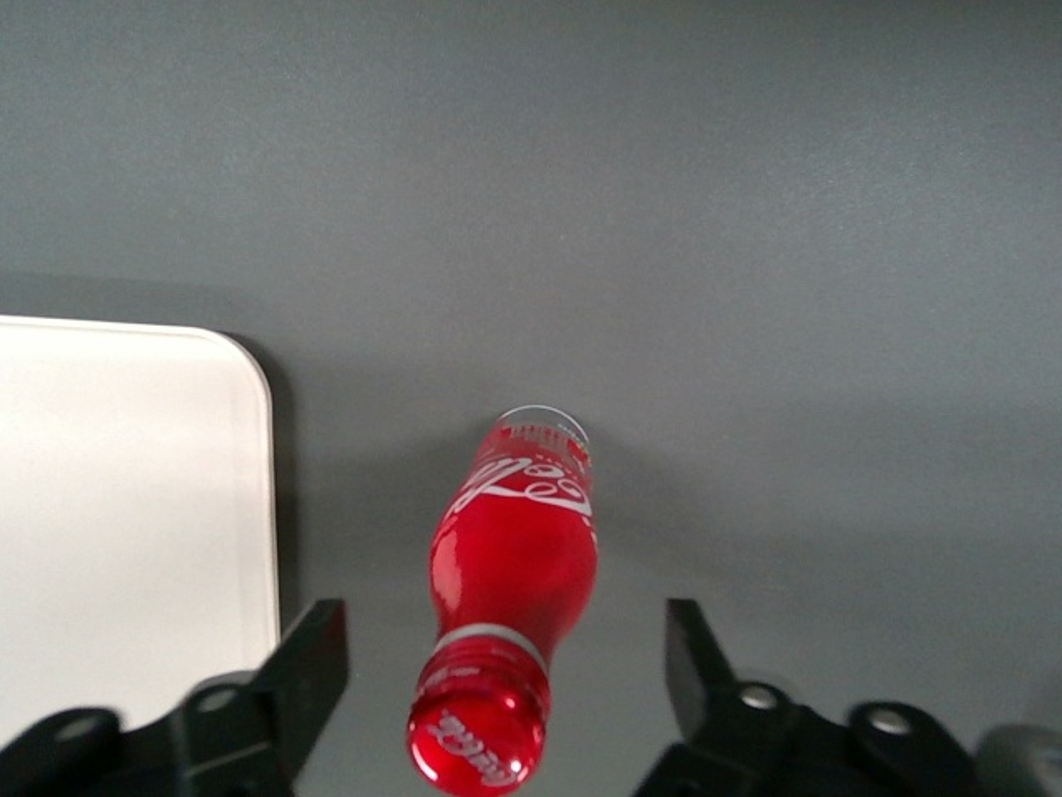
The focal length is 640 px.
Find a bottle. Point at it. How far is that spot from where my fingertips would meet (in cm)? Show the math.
Where the fingertips would meet: pixel (498, 619), depth ≈ 15.5 cm
Bottle: pixel (515, 547), depth ≈ 16.4 cm
Forward = object depth - fingertip depth = 16.4 - 15.5 = 0.9 cm
Right of the fingertips ≈ 0.4 cm
Down from the fingertips ≈ -1.6 cm
Distance = √(forward² + right² + down²) = √(0.9² + 0.4² + (-1.6)²) = 1.9 cm
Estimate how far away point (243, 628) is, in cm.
31.5
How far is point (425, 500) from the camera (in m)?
0.301
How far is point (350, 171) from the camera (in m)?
0.272
